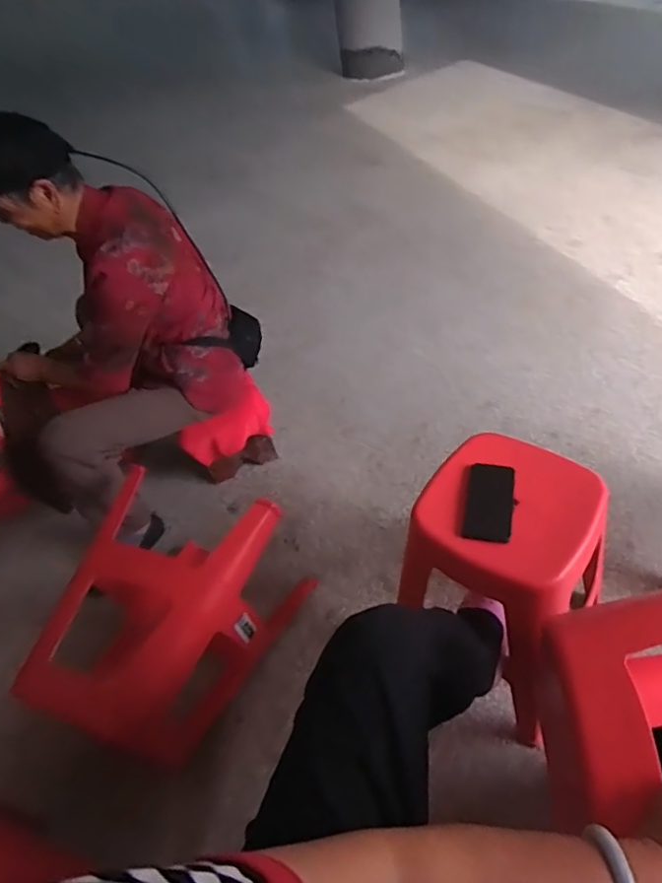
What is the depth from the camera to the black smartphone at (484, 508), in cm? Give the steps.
Opposite edges: (493, 464), (484, 541)
Real span across the line of sight ≈ 13.5 cm
Span in the image = √((493 − 484)² + (541 − 464)²) = 78 px
Focal length ≈ 550 px
Distance = focal length × real span / span in the image = 550 × 13.5 / 78 = 95.2 cm
